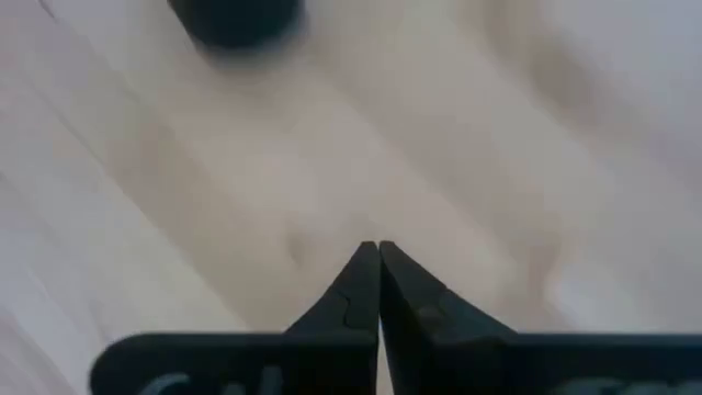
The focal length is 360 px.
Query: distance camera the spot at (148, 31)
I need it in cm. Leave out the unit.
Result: 22.6
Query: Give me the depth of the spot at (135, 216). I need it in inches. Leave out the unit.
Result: 8.3
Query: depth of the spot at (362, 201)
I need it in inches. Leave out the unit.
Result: 8.3
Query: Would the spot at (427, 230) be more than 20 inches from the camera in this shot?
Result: No
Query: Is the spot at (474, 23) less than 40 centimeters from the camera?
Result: Yes
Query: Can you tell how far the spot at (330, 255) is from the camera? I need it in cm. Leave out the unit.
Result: 20.6
